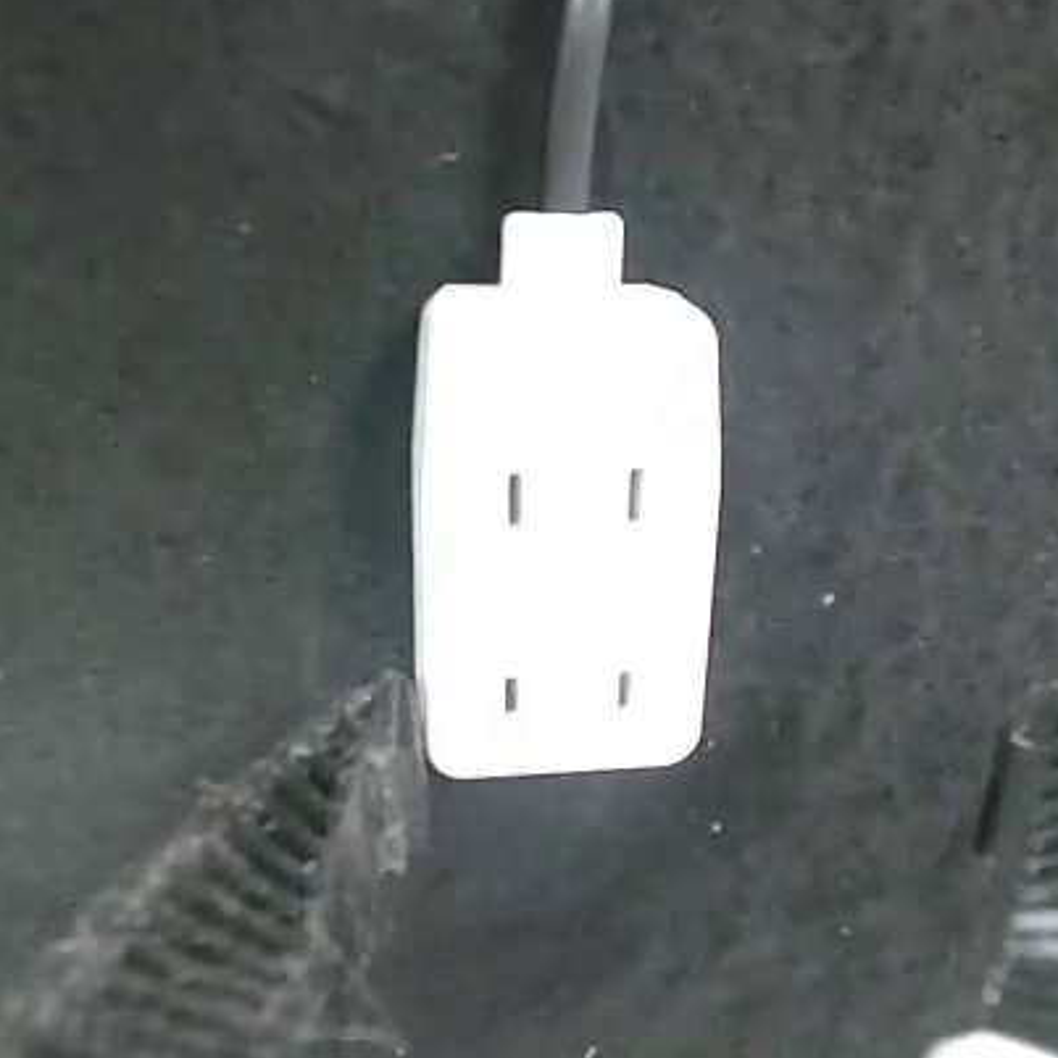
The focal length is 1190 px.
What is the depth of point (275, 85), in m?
0.114
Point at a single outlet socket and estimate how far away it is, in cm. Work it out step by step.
Position in the image: (567, 535)
Edge pixels: (565, 11), (565, 772)
Apparent size = 772 - 11 = 761 px
Physical size ~ 7.8 cm
Distance = focal length * physical size / apparent size = 1190 * 7.8 / 761 = 12.2 cm
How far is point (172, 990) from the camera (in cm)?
8.8
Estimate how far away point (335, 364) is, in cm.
12.4
